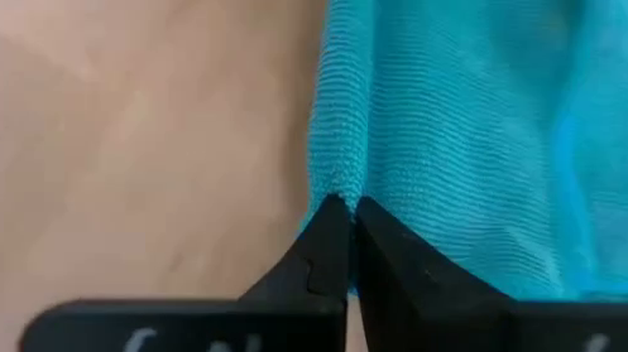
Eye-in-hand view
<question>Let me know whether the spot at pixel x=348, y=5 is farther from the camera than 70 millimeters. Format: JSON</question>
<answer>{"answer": true}</answer>
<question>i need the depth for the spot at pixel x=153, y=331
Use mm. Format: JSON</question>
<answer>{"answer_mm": 36}</answer>
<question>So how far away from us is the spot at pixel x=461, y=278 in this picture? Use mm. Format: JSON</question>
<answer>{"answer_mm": 67}</answer>
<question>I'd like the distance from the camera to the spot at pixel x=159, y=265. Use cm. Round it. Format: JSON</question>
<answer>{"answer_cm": 12}</answer>
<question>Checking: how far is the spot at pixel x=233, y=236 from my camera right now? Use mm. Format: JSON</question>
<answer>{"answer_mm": 122}</answer>
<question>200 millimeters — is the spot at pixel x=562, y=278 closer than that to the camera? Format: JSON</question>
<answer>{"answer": true}</answer>
